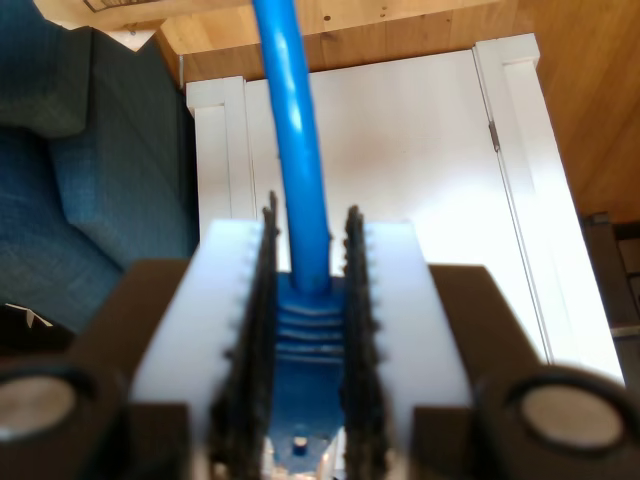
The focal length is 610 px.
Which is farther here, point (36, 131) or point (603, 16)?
point (603, 16)

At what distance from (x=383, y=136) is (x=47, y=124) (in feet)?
3.803

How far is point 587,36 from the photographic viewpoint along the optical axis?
208.5 centimetres

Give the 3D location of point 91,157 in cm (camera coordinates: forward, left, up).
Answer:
(112.0, 43.0, 14.7)

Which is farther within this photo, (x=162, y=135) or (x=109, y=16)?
(x=162, y=135)

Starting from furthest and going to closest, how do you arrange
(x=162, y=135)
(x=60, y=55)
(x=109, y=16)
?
(x=162, y=135), (x=60, y=55), (x=109, y=16)

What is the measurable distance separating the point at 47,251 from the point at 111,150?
0.291 meters

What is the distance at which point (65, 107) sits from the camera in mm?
1054

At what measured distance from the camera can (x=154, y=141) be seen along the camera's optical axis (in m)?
1.551

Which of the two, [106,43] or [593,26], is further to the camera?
[593,26]

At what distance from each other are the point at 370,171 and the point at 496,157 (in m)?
0.406

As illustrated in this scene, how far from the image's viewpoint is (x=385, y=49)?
2090mm

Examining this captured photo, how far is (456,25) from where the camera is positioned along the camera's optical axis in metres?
2.024

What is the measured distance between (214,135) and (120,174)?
0.778 m

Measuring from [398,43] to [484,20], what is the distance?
0.939 ft

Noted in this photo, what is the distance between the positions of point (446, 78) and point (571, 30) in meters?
0.437

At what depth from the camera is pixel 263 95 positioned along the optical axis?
2.068m

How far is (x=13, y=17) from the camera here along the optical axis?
1.032 meters

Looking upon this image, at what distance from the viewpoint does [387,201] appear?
1890 mm

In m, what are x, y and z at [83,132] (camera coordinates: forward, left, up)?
(1.140, 0.453, 0.196)

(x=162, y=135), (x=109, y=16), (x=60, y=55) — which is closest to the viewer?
(x=109, y=16)

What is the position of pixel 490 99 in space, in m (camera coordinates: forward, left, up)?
(2.069, -0.551, 0.468)

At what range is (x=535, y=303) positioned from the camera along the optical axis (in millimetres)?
1730
